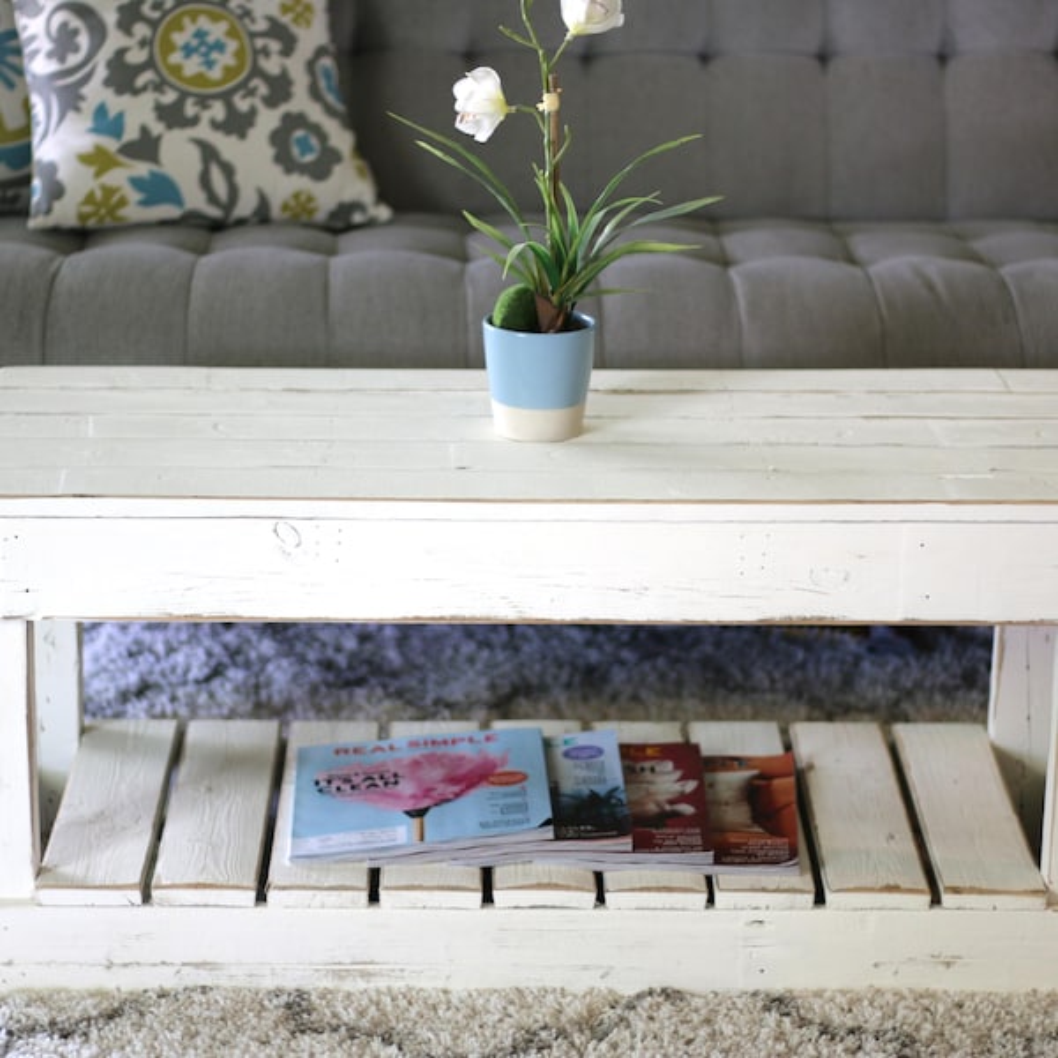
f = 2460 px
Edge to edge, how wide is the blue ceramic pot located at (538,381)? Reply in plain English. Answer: The breadth of the blue ceramic pot located at (538,381) is about 0.12 m.
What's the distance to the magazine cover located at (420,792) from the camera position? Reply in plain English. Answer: The magazine cover located at (420,792) appears at a camera distance of 2.19 m.
